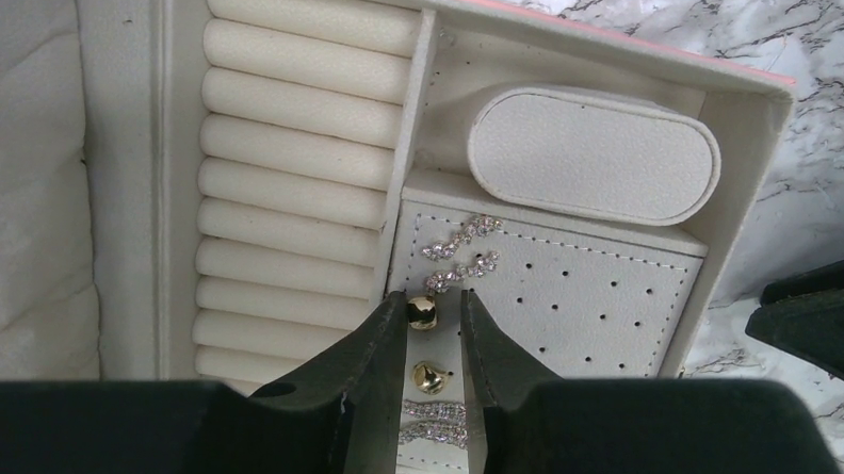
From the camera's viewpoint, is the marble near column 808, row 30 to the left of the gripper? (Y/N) N
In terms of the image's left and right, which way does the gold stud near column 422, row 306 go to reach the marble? Right
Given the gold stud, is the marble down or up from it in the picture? Up
